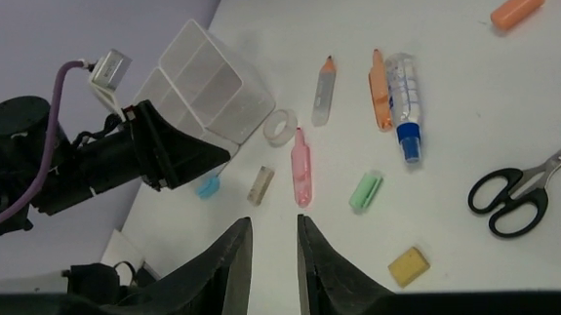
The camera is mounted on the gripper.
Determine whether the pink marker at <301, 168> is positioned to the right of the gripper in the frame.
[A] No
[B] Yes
B
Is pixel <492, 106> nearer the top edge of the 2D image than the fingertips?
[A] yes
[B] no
A
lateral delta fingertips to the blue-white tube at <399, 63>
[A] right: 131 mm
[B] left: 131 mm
A
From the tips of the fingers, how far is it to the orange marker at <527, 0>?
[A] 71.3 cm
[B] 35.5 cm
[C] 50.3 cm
B
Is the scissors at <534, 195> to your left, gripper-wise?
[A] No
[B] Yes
A
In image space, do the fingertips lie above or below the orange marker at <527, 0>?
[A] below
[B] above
A
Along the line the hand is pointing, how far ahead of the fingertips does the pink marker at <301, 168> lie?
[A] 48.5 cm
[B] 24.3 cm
B
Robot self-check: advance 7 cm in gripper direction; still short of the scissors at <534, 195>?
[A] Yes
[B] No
A
